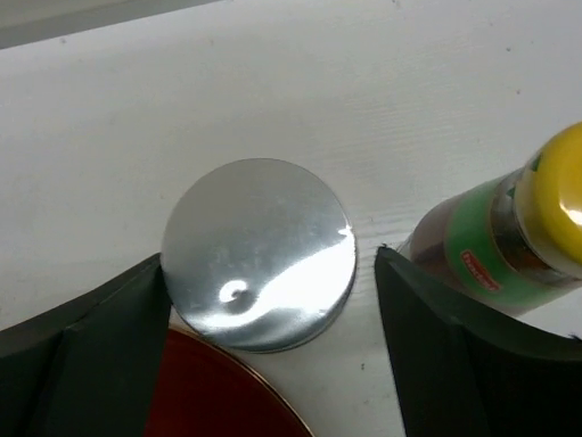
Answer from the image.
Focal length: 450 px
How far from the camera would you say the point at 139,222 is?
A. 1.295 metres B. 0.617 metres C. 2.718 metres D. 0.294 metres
D
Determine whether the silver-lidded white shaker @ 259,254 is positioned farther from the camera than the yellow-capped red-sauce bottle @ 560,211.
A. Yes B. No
A
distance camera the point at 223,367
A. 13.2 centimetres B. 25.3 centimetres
B
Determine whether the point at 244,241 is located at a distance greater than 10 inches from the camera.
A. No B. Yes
A
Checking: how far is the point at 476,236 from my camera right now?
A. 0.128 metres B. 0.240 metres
A
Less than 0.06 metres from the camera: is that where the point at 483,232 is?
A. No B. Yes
A
